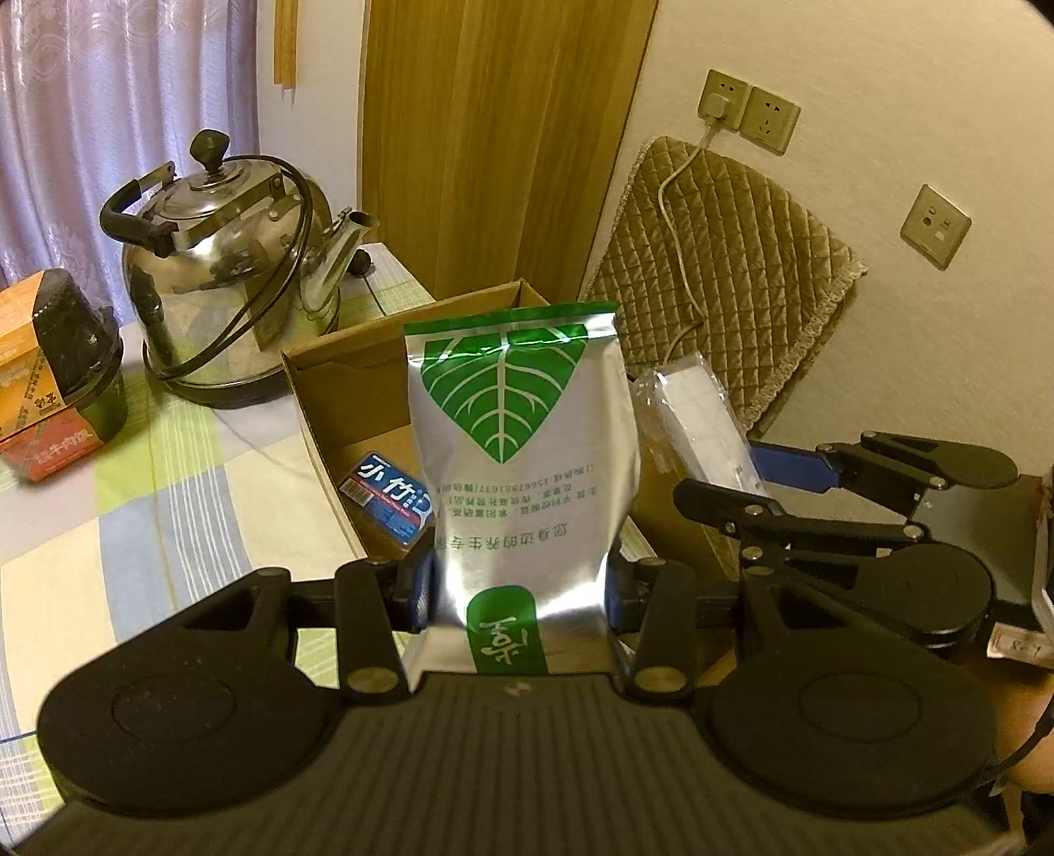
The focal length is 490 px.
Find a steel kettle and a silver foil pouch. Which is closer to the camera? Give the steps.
Steel kettle: pixel (236, 257), depth ≈ 33.8 cm
Silver foil pouch: pixel (521, 411), depth ≈ 11.0 cm
Comparison: 11.0 < 33.8
Closer: silver foil pouch
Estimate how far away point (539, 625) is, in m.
0.111
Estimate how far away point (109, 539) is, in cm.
31.1
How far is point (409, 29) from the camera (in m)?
0.444
